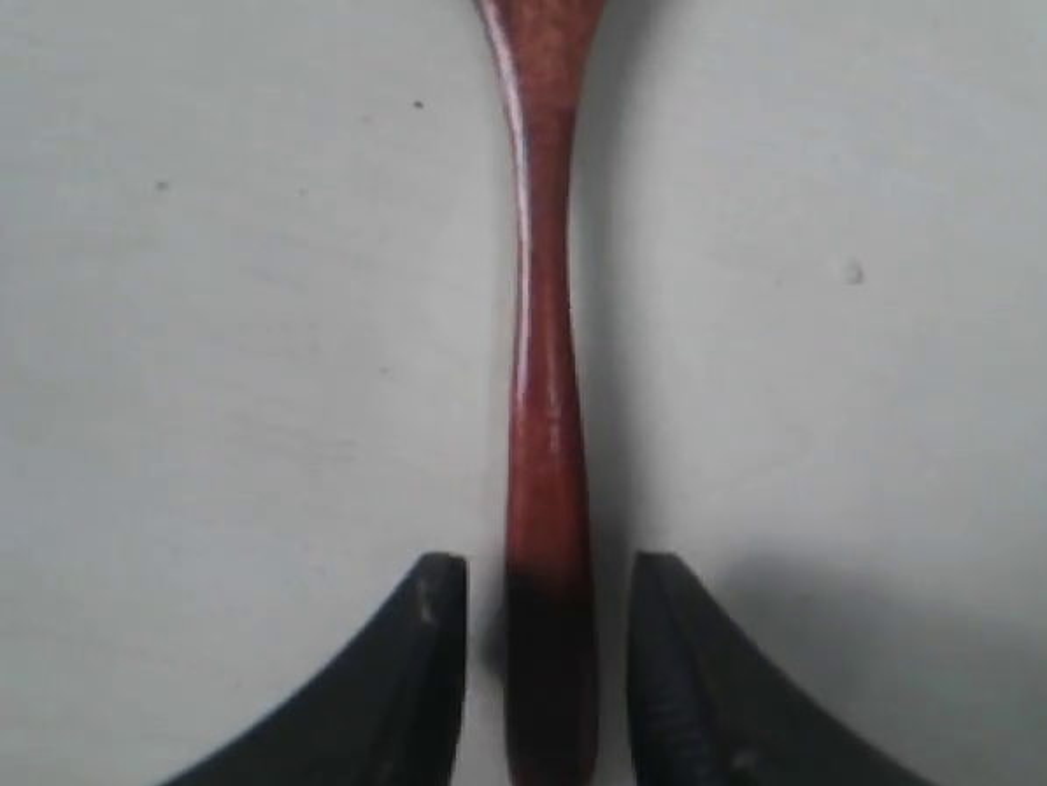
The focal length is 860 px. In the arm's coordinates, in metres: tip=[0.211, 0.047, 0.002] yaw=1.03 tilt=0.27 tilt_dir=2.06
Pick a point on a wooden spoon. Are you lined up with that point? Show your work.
Wooden spoon: at (539, 35)
Going straight down, the gripper lands at: (547, 595)
Error right in the picture ≈ -0.001 m
Error up in the picture ≈ 0.080 m
Picture right, in the arm's axes = (cos(yaw), sin(yaw)) = (cos(1.03), sin(1.03)) = (0.515, 0.857)
Picture up, in the arm's axes = (-sin(yaw), cos(yaw)) = (-0.857, 0.515)
Move = error right × picture right + error up × picture up = -0.001 × (0.515, 0.857) + 0.080 × (-0.857, 0.515) = (-0.069, 0.040) m
Target = tip + move = (0.211, 0.047) + (-0.069, 0.040) = (0.142, 0.087) m
Length of the move = √((-0.069)² + 0.040²) = 0.080 m
Lined up (within 0.02 m)? 0.080 ≥ 0.02, so no
